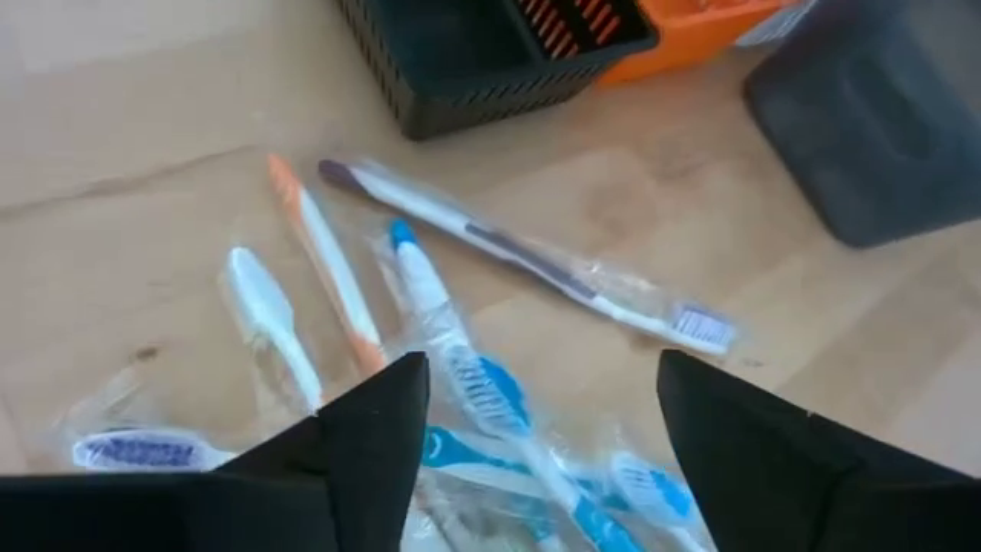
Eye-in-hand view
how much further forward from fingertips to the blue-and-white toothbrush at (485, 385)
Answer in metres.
The blue-and-white toothbrush at (485, 385): 0.05 m.

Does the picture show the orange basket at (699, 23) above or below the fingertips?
In the picture, the orange basket at (699, 23) is above the fingertips.

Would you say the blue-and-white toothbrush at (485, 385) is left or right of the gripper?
Left, judging by the image.

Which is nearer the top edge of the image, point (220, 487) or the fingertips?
The fingertips are closer to the top edge than point (220, 487).

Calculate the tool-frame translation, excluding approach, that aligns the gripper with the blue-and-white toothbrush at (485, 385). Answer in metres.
It's 0.01 m left and 0.03 m down in the gripper's frame.

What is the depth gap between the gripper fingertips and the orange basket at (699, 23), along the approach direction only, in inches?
The orange basket at (699, 23) is 6 in ahead.

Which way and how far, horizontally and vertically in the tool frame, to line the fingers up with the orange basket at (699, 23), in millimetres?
In the gripper's frame, pointing the fingers straight at the orange basket at (699, 23) calls for a shift of 78 mm right and 87 mm up.

